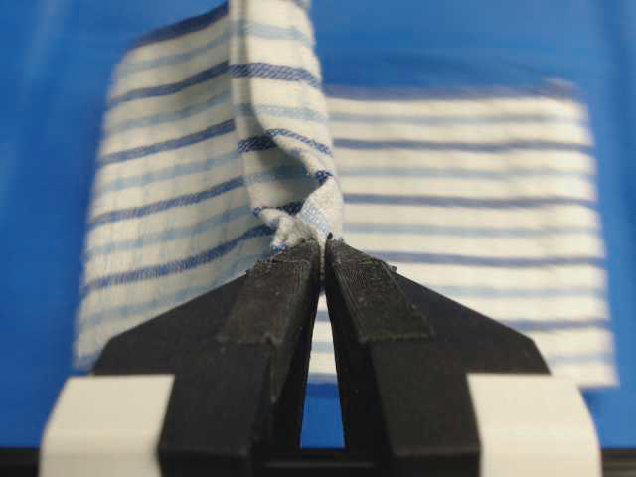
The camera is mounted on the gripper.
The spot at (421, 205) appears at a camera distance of ten inches.
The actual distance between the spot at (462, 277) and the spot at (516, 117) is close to three inches.
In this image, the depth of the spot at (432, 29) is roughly twelve inches.
